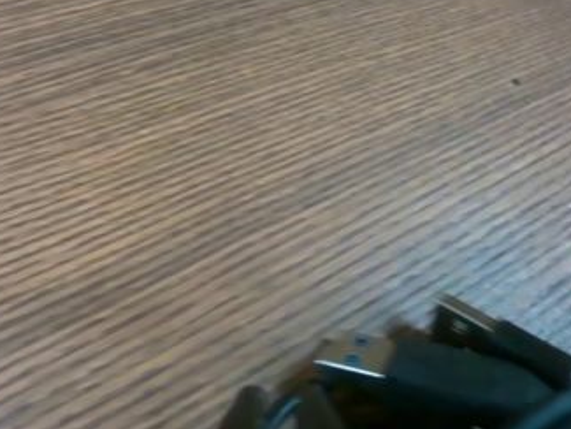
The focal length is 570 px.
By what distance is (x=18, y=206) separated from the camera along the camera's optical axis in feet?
0.38

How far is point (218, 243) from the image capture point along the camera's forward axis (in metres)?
0.12

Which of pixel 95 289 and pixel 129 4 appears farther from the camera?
pixel 129 4

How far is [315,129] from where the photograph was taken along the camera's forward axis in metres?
0.14

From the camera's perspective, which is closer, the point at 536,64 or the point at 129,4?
the point at 129,4

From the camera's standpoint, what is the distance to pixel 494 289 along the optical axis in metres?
0.14

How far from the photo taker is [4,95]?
128mm

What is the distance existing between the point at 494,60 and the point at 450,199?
0.06m

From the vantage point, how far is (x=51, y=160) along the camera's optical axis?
123 mm

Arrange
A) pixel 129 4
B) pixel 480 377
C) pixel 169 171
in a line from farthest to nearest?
pixel 129 4, pixel 169 171, pixel 480 377

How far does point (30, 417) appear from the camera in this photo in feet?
0.33

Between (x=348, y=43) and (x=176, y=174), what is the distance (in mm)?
68

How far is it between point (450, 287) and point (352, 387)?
38 mm

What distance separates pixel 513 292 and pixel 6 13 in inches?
5.56

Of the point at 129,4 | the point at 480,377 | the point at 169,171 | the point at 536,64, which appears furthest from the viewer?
the point at 536,64

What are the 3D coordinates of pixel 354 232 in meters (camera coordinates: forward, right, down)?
(0.134, 0.016, 0.004)

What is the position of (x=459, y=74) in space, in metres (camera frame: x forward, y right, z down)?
(0.169, 0.052, -0.041)

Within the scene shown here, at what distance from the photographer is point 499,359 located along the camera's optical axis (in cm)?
11.3

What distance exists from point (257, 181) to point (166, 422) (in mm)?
57

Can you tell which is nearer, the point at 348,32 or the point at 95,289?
the point at 95,289

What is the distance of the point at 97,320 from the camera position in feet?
0.36

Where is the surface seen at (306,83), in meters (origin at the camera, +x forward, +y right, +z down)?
(0.152, 0.006, -0.035)

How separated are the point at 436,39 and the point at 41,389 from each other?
0.14 meters
